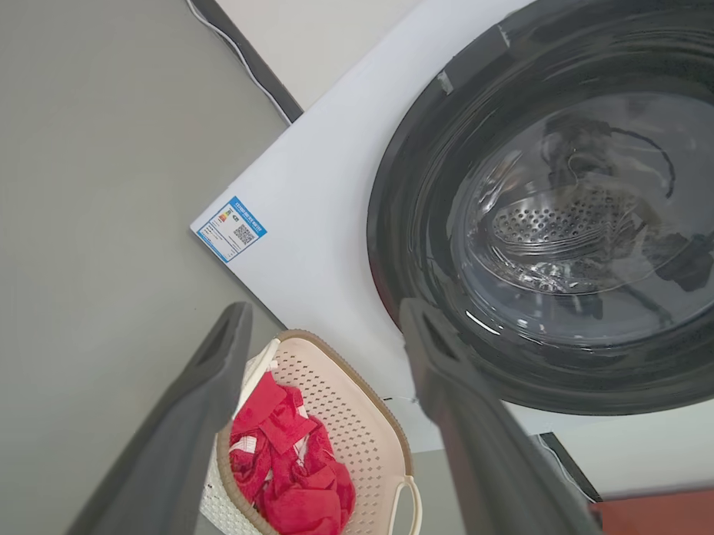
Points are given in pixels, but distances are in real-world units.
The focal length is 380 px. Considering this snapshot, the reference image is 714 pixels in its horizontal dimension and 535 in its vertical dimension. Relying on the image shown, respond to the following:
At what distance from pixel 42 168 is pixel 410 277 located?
47.9cm

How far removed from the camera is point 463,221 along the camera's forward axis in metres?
0.47

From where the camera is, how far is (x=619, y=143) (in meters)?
0.41

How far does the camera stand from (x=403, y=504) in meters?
0.53

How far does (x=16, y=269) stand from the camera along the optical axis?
0.37 metres

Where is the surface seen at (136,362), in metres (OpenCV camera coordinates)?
(-0.265, 0.115, 0.426)

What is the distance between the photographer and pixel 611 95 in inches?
14.43

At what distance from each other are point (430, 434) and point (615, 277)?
1.297 ft

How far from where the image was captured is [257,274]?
1.960 feet

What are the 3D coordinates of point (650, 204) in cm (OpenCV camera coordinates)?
(32.7, -7.0, 43.0)

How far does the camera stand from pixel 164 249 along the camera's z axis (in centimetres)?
52.6

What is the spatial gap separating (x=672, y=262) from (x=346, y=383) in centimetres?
42.5

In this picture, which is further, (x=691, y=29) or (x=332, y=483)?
(x=332, y=483)

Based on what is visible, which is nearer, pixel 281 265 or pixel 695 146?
pixel 695 146

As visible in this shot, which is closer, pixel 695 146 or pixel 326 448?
pixel 695 146

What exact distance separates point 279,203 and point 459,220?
24.1 centimetres

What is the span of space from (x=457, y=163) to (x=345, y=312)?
27.8cm

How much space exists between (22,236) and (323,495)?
481 mm

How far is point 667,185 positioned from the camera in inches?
16.16

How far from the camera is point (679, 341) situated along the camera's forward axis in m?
0.45

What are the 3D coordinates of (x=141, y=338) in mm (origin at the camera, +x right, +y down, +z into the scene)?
(-269, 89, 445)
